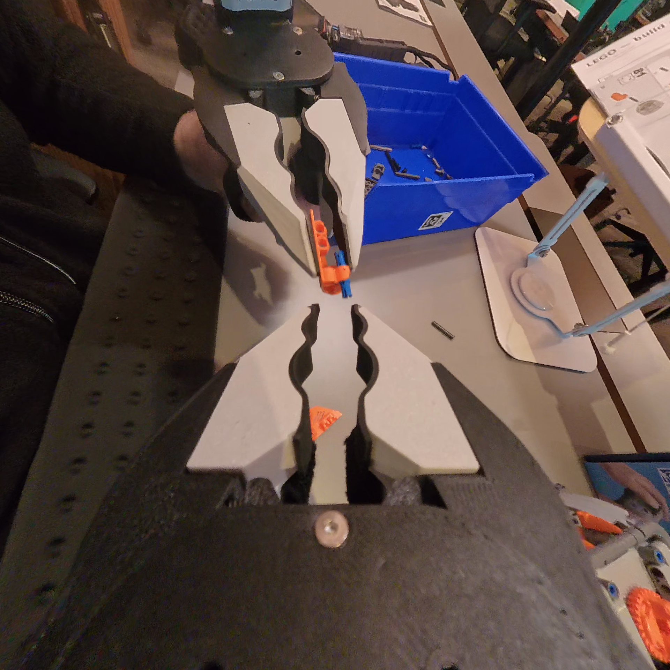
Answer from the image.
Q1. Estimate the true distance between the blue bin at pixel column 453, row 203 and the spot at column 663, row 544. I need it in inches. Digits only.
A1. 13.4

Q2. What's the z-distance of the blue bin at pixel column 453, row 203 from the camera in inches? Digits only.
A2. 13.5

Q3. Compute the depth of the loose black pin at pixel column 442, row 330 in camera coordinates. I need it in inches. Digits only.
A3. 13.3

